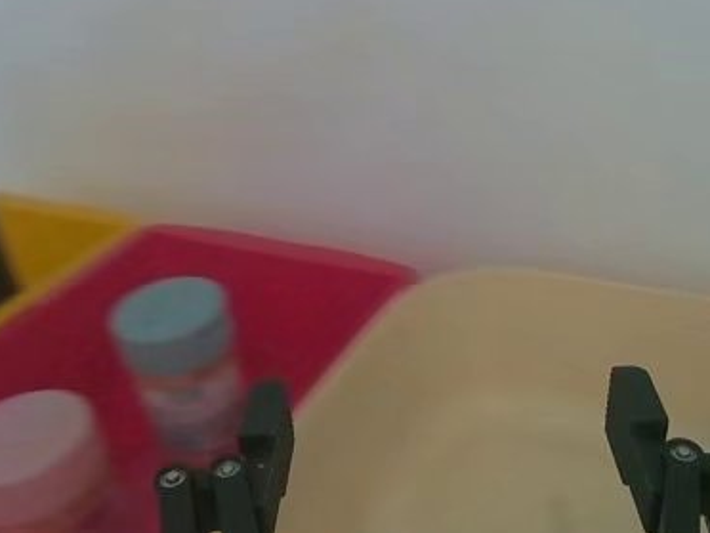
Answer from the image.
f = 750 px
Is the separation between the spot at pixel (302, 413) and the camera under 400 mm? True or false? True.
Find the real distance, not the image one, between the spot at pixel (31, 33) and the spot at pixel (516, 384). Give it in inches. About 14.4 in.
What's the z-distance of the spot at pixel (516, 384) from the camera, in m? Somewhere near 0.374 m.
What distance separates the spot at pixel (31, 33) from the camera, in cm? Approximately 48.3 cm.
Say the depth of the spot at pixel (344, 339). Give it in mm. Around 405 mm.
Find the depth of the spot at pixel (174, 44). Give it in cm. Close to 43.4 cm.
